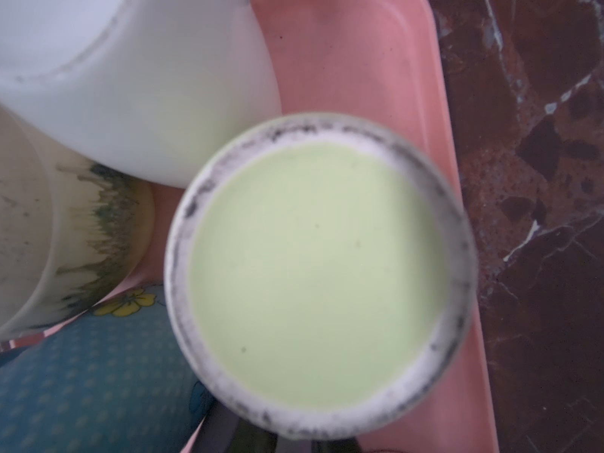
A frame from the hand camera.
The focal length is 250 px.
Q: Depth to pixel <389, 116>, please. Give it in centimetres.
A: ~14.6 centimetres.
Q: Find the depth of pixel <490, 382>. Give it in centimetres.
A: ~15.7 centimetres.
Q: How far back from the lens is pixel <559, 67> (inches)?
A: ~5.7 inches.
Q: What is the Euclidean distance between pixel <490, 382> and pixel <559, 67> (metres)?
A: ~0.170 metres.
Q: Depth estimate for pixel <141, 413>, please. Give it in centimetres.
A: ~8.8 centimetres.
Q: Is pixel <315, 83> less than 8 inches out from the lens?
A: Yep.
